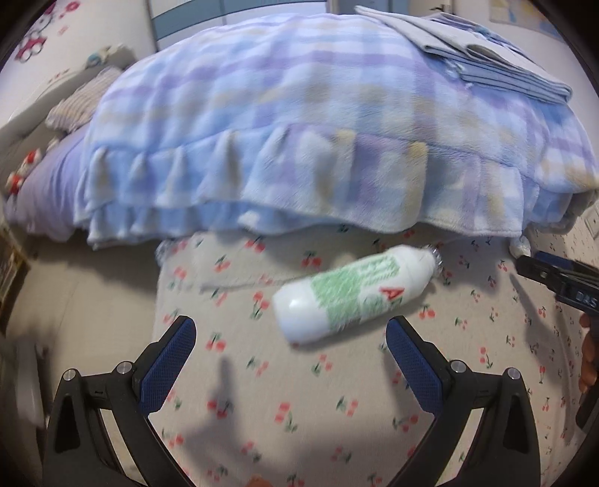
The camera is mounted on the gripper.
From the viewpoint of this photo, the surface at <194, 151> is 0.157 m away.
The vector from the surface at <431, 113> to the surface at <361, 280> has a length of 0.121 m.
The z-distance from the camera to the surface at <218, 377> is 0.130 m.
